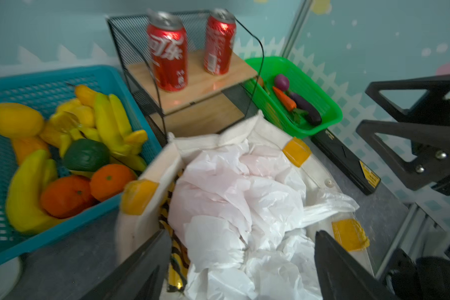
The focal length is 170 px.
What is the distance between the camera and the black-and-yellow snack packet at (176,257), in centimetres? Round it. Answer in JSON. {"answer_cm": 20}
What's the planar correction from the current tool axis to the black-and-yellow snack packet at (176,257), in centimetres? Round it. Answer in JSON. Positive means left and up. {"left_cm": 8, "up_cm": -12}
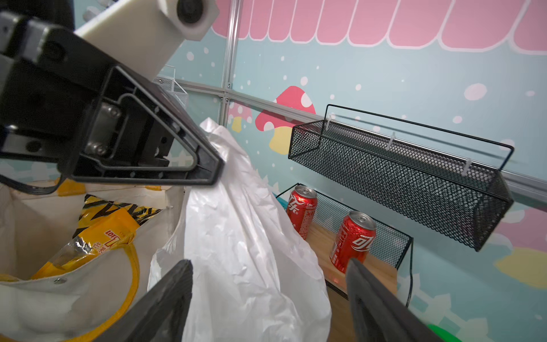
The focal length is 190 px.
What is the distance between the camera and the orange-yellow crinkly snack packet at (97,237), in centimetres? Round it. Answer in JSON. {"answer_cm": 36}
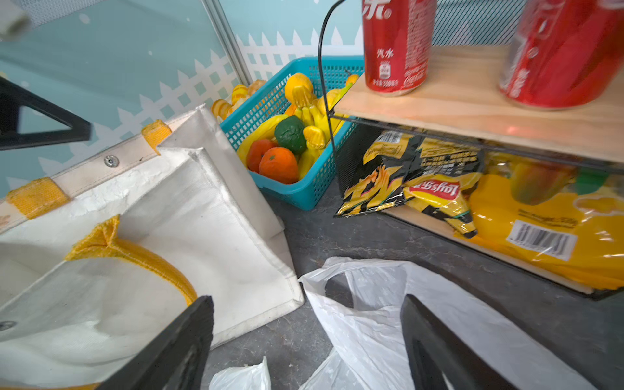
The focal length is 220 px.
What is the distance between the camera and the black-and-yellow snack packet at (381,175), in centimetres? Round it. Answer in JSON. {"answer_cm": 29}
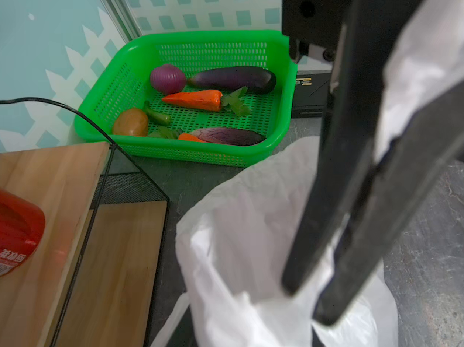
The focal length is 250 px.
What is the distance between the camera and the carrot at (194,100), in centimetres? Round it. Answer in JSON. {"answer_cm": 50}
